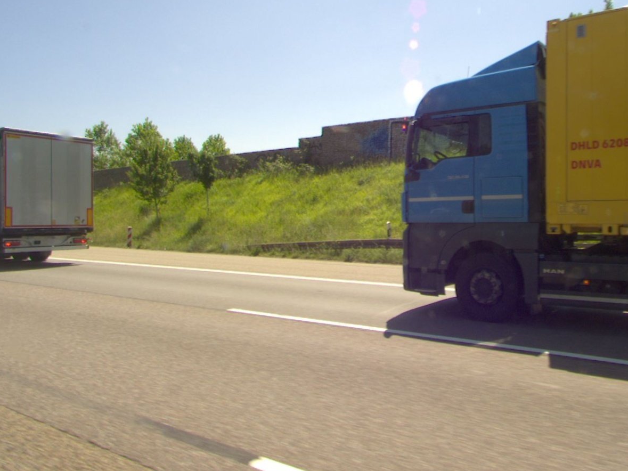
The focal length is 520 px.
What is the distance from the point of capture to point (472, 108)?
7.25 m

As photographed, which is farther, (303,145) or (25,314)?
(303,145)

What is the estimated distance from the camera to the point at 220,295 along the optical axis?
10.5 m

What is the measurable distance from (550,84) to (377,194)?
58.3 feet

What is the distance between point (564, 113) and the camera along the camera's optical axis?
637cm

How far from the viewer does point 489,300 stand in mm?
7129

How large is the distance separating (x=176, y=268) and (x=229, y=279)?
3812mm

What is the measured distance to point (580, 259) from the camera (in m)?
6.74

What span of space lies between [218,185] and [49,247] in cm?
1937

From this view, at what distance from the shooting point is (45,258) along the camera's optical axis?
1976cm

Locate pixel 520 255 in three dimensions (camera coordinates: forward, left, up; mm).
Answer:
(7367, -3028, -288)

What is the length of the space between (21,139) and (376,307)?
42.1 feet

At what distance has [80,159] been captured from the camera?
17811 mm

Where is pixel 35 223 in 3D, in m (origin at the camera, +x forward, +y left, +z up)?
(16.87, 8.15, 0.38)

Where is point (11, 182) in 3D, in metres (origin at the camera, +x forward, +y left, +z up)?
(16.41, 8.59, 1.50)

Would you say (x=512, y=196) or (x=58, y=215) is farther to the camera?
(x=58, y=215)

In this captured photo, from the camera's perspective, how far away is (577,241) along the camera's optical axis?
731 cm

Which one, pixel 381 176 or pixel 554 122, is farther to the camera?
pixel 381 176

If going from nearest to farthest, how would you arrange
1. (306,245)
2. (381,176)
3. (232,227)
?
(306,245) → (381,176) → (232,227)

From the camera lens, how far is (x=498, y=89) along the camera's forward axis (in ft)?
23.0

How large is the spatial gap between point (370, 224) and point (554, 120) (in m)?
15.5

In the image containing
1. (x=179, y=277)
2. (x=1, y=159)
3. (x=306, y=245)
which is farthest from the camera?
(x=306, y=245)

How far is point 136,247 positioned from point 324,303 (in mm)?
20238
